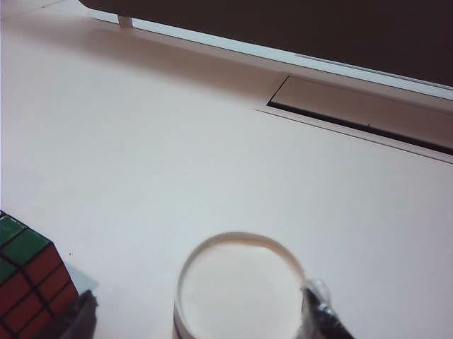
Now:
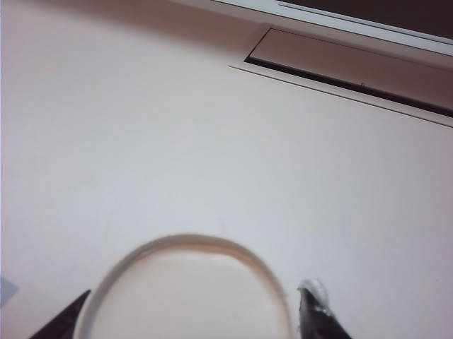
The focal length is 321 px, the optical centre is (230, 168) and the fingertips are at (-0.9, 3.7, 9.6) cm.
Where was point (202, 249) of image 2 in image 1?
[247, 243]
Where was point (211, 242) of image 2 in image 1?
[254, 238]
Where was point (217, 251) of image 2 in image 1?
[258, 245]
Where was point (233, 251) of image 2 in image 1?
[269, 244]
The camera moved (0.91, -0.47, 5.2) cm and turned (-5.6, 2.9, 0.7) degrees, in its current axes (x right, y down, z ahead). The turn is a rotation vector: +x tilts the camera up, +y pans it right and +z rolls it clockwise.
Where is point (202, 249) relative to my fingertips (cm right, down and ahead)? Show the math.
In image 1: (247, 243)
Lens distortion: small
With the camera's turn undone = (247, 243) rotated by (5.6, -2.9, -0.7) degrees = (231, 210)
Disparity in y = 210 - 249 = -39 px
Pixels from centre = 210 - 168 = 42 px
Depth = (focal length * move down - pixels from centre * move ahead) / disparity = (321 * (-0.47) - 42 * 5.2) / (-39) = (-150.87 - 218.4) / (-39) = -369.27 / (-39) = 9.5 cm
Right of the camera = (x - centre x) * depth / focal length = (202 - 230) * 9.5 / 321 = -0.8 cm
Down from the camera = (y - centre y) * depth / focal length = (249 - 168) * 9.5 / 321 = 2.4 cm
Offset = (right, down, depth) - fingertips = (-0.8, 2.4, 9.5) - (-0.9, 3.7, 9.6) = (0.1, -1.3, -0.1) cm
Between the fingers? maybe
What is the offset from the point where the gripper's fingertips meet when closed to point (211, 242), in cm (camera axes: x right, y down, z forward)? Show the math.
In image 1: (254, 238)
Lens distortion: small
With the camera's turn undone = (254, 238) rotated by (5.6, -2.9, -0.7) degrees = (238, 205)
Disparity in y = 205 - 242 = -37 px
Pixels from centre = 205 - 168 = 37 px
Depth = (focal length * move down - pixels from centre * move ahead) / disparity = (321 * (-0.47) - 37 * 5.2) / (-37) = (-150.87 - 192.4) / (-37) = -343.27 / (-37) = 9.3 cm
Right of the camera = (x - centre x) * depth / focal length = (211 - 230) * 9.3 / 321 = -0.6 cm
Down from the camera = (y - centre y) * depth / focal length = (242 - 168) * 9.3 / 321 = 2.1 cm
Offset = (right, down, depth) - fingertips = (-0.6, 2.1, 9.3) - (-0.9, 3.7, 9.6) = (0.3, -1.6, -0.3) cm
Between the fingers? maybe
